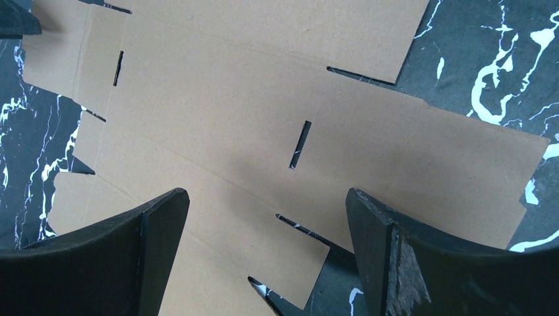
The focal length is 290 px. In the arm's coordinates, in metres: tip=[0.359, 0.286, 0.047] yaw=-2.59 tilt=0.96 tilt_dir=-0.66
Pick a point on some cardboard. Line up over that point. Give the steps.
Cardboard: at (212, 101)
Spot straight below the gripper: (288, 189)
Error right in the picture ≈ -0.056 m
Error up in the picture ≈ 0.059 m
Picture right, in the arm's axes = (cos(yaw), sin(yaw)) = (cos(-2.59), sin(-2.59)) = (-0.852, -0.524)
Picture up, in the arm's axes = (-sin(yaw), cos(yaw)) = (0.524, -0.852)
Move = error right × picture right + error up × picture up = -0.056 × (-0.852, -0.524) + 0.059 × (0.524, -0.852) = (0.079, -0.021) m
New position = tip + move = (0.359, 0.286) + (0.079, -0.021) = (0.438, 0.265) m
Length of the move = √(0.079² + (-0.021)²) = 0.082 m
Already lined up (within 0.02 m)? 0.082 ≥ 0.02, so no
